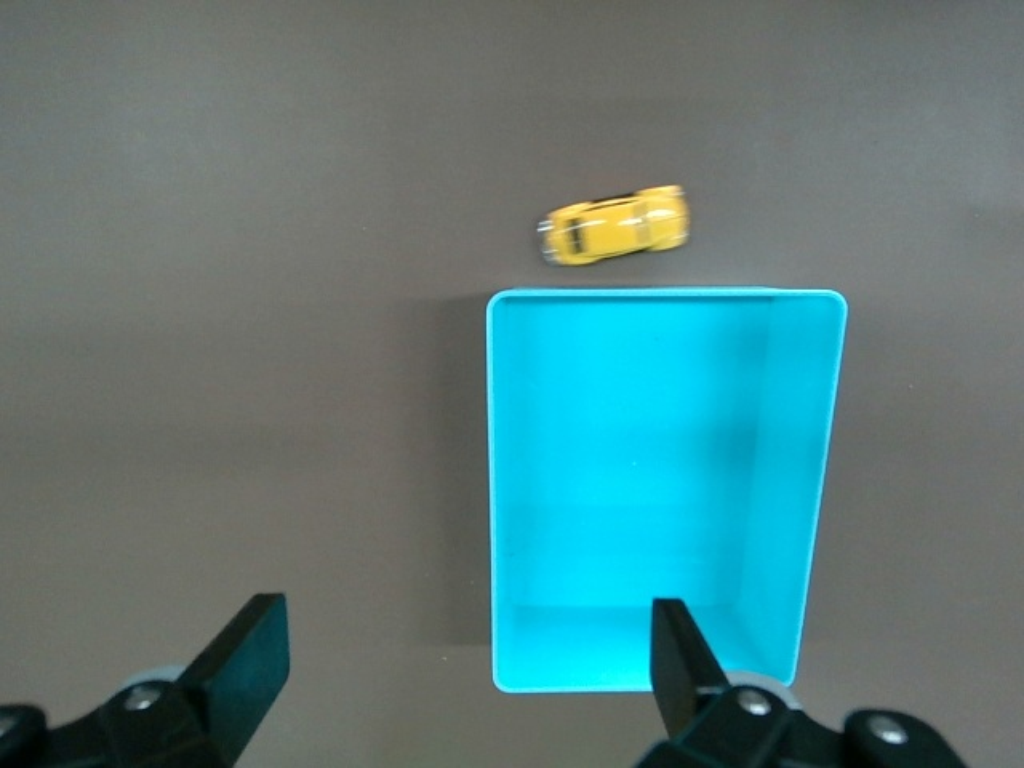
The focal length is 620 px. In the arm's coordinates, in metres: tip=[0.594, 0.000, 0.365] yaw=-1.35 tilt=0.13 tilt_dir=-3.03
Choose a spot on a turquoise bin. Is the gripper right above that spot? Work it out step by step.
Turquoise bin: at (660, 416)
Spot straight below the gripper: (504, 354)
Offset right in the picture ≈ 0.133 m
Offset up in the picture ≈ -0.057 m
Picture right, in the arm's axes = (cos(yaw), sin(yaw)) = (cos(-1.35), sin(-1.35)) = (0.219, -0.976)
Picture up, in the arm's axes = (-sin(yaw), cos(yaw)) = (0.976, 0.219)
Move = offset right × picture right + offset up × picture up = 0.133 × (0.219, -0.976) + (-0.057) × (0.976, 0.219) = (-0.027, -0.142) m
Goal = tip + move = (0.594, 0.000) + (-0.027, -0.142) = (0.567, -0.142) m
Length of the move = √((-0.027)² + (-0.142)²) = 0.145 m
Lined up (within 0.02 m)? 0.145 ≥ 0.02, so no
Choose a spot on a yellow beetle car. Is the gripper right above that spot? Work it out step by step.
Yellow beetle car: at (645, 220)
Spot straight below the gripper: (504, 354)
Offset right in the picture ≈ 0.112 m
Offset up in the picture ≈ 0.106 m
Picture right, in the arm's axes = (cos(yaw), sin(yaw)) = (cos(-1.35), sin(-1.35)) = (0.219, -0.976)
Picture up, in the arm's axes = (-sin(yaw), cos(yaw)) = (0.976, 0.219)
Move = offset right × picture right + offset up × picture up = 0.112 × (0.219, -0.976) + 0.106 × (0.976, 0.219) = (0.128, -0.086) m
Goal = tip + move = (0.594, 0.000) + (0.128, -0.086) = (0.722, -0.086) m
Length of the move = √(0.128² + (-0.086)²) = 0.154 m
Lined up (within 0.02 m)? 0.154 ≥ 0.02, so no
